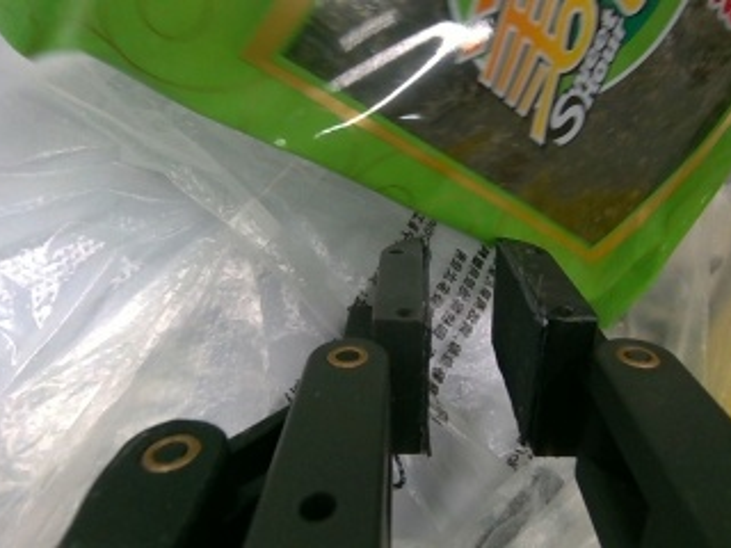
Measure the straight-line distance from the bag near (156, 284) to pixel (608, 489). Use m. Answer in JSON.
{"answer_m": 0.08}
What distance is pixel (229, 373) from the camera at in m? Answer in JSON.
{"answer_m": 0.10}
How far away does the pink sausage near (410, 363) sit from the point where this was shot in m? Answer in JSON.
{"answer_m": null}
